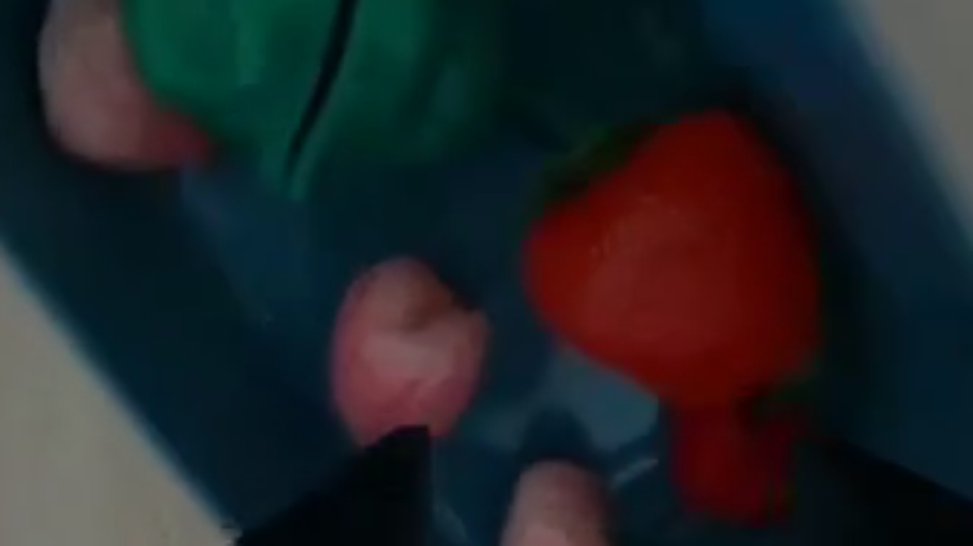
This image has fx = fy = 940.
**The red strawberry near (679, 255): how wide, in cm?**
Approx. 3.6 cm.

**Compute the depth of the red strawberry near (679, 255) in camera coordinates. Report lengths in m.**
Approx. 0.127 m.

